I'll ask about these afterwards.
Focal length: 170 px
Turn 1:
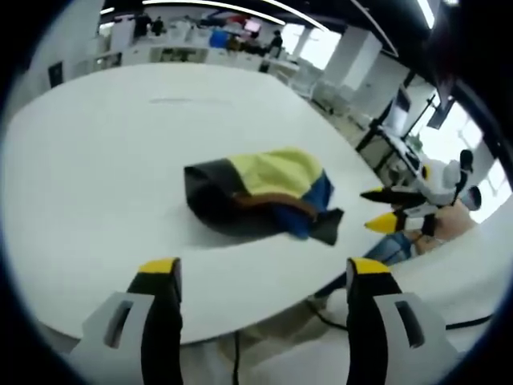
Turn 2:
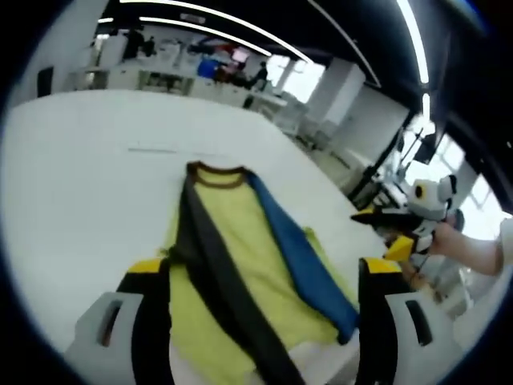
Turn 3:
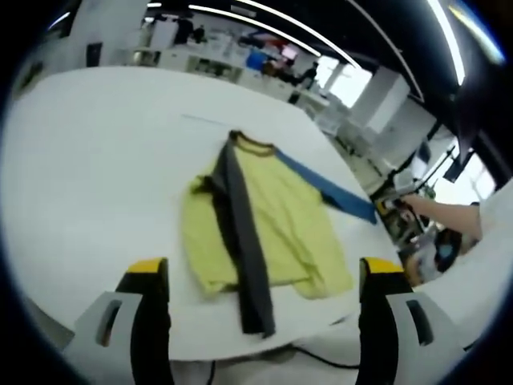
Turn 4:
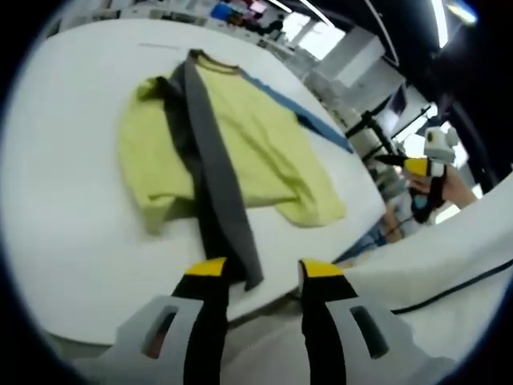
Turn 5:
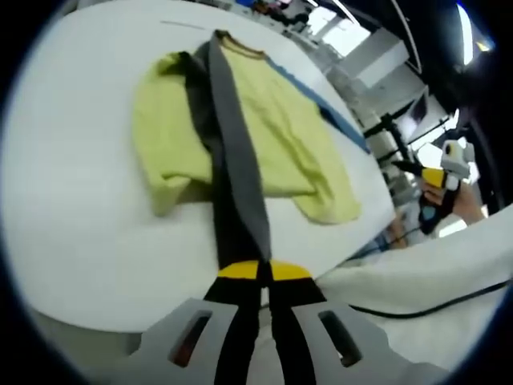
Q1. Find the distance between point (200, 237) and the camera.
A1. 0.121 meters

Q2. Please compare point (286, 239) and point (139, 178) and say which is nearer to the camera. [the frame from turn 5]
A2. point (139, 178)

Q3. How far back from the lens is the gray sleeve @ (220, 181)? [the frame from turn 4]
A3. 0.151 meters

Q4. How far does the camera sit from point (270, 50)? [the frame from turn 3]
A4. 4.847 meters

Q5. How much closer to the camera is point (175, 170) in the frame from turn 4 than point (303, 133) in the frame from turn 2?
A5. 3.397 meters

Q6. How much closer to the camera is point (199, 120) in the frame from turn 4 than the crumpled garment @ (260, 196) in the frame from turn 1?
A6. 0.089 meters

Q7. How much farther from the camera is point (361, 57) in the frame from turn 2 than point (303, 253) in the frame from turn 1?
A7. 2.097 meters

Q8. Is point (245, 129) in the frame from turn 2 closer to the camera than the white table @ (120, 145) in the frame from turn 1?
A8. no

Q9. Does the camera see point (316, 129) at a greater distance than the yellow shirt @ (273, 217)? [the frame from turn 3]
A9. yes

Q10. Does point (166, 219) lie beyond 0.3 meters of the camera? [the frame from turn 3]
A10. no

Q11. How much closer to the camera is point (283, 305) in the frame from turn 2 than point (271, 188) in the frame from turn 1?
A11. 0.069 meters

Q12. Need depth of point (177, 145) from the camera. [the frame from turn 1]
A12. 0.308 meters

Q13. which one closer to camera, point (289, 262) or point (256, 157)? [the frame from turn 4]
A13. point (289, 262)

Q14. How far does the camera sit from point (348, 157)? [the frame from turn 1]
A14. 0.554 meters

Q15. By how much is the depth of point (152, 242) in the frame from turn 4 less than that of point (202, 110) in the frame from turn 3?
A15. 0.402 meters

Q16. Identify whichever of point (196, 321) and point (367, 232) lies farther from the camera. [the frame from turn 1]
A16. point (367, 232)

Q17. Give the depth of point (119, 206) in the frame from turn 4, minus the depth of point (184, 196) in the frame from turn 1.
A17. -0.140 meters

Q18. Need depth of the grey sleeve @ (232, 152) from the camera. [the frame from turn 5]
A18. 0.144 meters

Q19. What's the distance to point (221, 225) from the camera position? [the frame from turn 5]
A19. 0.135 meters

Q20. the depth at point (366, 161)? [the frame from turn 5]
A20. 0.440 meters

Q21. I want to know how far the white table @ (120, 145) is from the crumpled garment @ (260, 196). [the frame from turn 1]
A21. 0.313 meters

